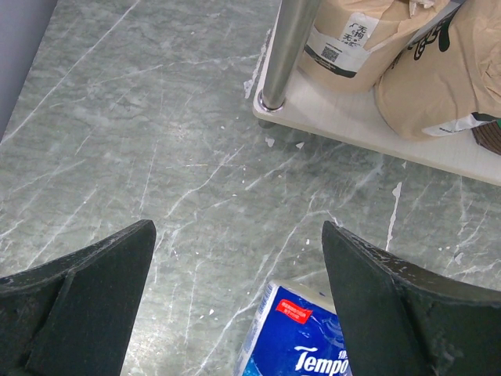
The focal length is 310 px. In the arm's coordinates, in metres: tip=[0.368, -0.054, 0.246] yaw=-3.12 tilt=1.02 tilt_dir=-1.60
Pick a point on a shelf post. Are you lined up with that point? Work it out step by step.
Shelf post: pixel (296, 13)
Where the gripper would land, going straight down: (237, 233)
Gap right in the picture ~ 0.029 m
Gap up in the picture ~ 0.133 m
Picture right, in the arm's axes = (cos(yaw), sin(yaw)) = (cos(-3.12), sin(-3.12)) = (-1.000, -0.022)
Picture up, in the arm's axes = (-sin(yaw), cos(yaw)) = (0.022, -1.000)
Move = gap right * picture right + gap up * picture up = 0.029 * (-1.000, -0.022) + 0.133 * (0.022, -1.000) = (-0.026, -0.134) m
New position = tip + move = (0.368, -0.054) + (-0.026, -0.134) = (0.342, -0.188) m
Length of the move = sqrt((-0.026)**2 + (-0.134)**2) = 0.136 m
Lined up (within 0.02 m)? 0.136 >= 0.02, so no
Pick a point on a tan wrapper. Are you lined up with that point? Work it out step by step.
Tan wrapper: pixel (434, 93)
Where the gripper would land, going straight down: (237, 233)
Gap right in the picture ~ 0.161 m
Gap up in the picture ~ 0.117 m
Picture right, in the arm's axes = (cos(yaw), sin(yaw)) = (cos(-3.12), sin(-3.12)) = (-1.000, -0.022)
Picture up, in the arm's axes = (-sin(yaw), cos(yaw)) = (0.022, -1.000)
Move = gap right * picture right + gap up * picture up = 0.161 * (-1.000, -0.022) + 0.117 * (0.022, -1.000) = (-0.158, -0.121) m
New position = tip + move = (0.368, -0.054) + (-0.158, -0.121) = (0.210, -0.175) m
Length of the move = sqrt((-0.158)**2 + (-0.121)**2) = 0.199 m
Lined up (within 0.02 m)? 0.199 >= 0.02, so no
